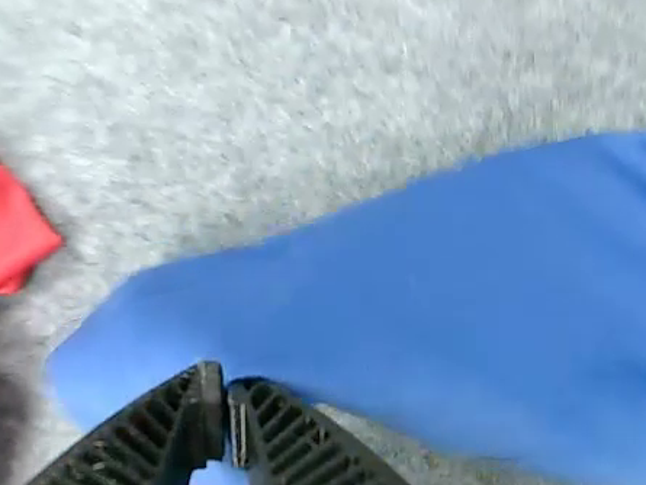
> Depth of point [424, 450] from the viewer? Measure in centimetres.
28.5
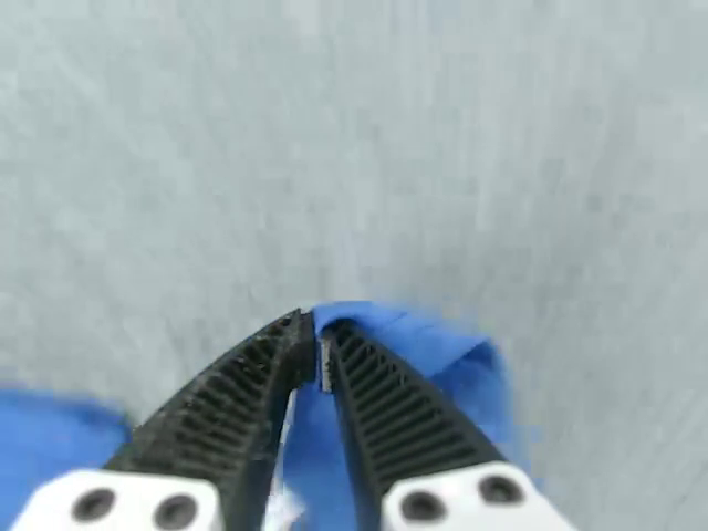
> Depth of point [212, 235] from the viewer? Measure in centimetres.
22.6
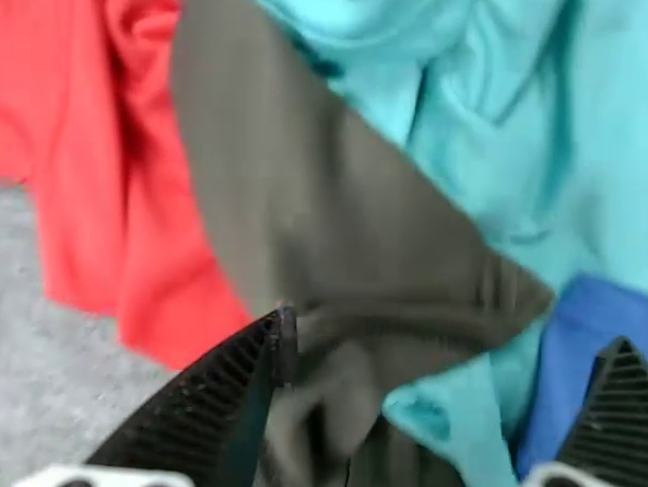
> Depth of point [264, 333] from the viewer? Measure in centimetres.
11.4
